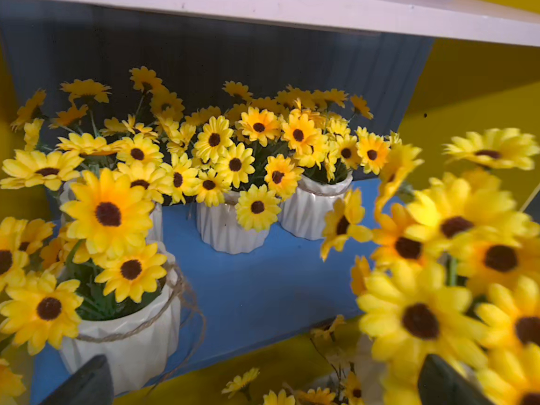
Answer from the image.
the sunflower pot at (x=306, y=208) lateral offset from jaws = 5.1 cm right
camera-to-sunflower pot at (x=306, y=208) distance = 37.6 cm
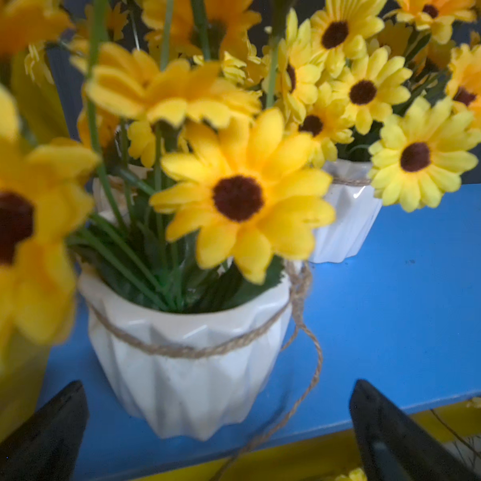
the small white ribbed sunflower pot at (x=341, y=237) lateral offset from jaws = 9.3 cm right
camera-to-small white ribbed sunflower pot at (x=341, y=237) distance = 20.0 cm
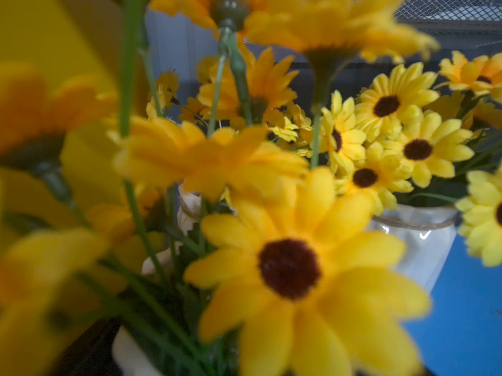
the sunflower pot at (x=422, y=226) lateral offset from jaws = 12.9 cm right
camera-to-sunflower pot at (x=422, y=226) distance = 14.3 cm
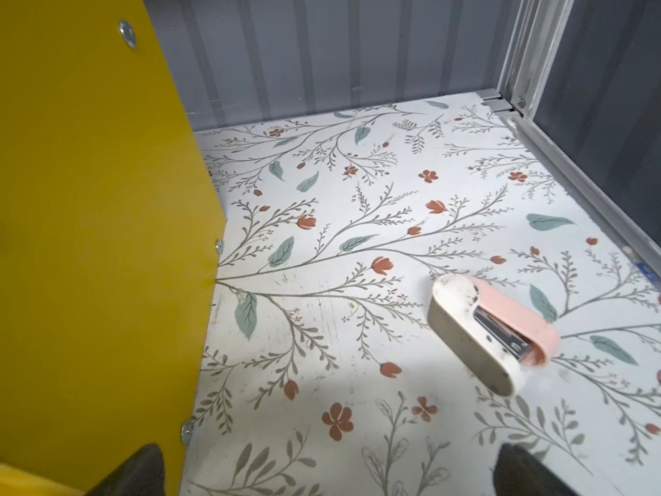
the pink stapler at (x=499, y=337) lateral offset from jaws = 8.6 cm right
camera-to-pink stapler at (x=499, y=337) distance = 18.1 cm
